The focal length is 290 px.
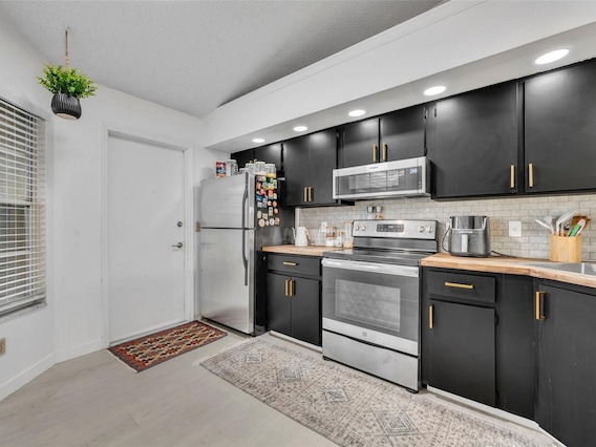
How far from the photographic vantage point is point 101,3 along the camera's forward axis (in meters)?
1.84

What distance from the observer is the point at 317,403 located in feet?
6.45

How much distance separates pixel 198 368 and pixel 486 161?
2759 mm

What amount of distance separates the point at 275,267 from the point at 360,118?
5.53 ft

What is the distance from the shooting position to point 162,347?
2.78 meters

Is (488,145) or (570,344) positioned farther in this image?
(488,145)

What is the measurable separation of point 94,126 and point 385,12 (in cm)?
270

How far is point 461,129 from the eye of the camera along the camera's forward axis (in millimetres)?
2208

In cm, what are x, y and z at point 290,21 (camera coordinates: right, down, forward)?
(-6, -148, 211)

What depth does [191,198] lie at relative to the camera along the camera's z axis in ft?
11.5

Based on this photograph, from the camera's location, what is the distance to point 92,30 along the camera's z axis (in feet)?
6.76

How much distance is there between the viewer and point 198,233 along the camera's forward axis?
11.8 feet

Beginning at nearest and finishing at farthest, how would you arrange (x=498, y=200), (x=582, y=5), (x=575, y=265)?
(x=582, y=5), (x=575, y=265), (x=498, y=200)

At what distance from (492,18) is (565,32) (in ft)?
1.15

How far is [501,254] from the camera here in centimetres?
233

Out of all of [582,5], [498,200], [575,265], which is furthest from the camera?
[498,200]

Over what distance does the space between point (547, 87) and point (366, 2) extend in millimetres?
1279

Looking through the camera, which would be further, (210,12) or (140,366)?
(140,366)

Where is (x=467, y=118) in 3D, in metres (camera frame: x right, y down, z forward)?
(1.23, -0.77, 2.18)

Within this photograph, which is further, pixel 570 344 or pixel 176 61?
pixel 176 61

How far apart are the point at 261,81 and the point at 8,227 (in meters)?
2.50

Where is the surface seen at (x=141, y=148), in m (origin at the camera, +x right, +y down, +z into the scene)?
(-1.76, -0.84, 3.14)

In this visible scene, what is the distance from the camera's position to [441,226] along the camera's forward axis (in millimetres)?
2589
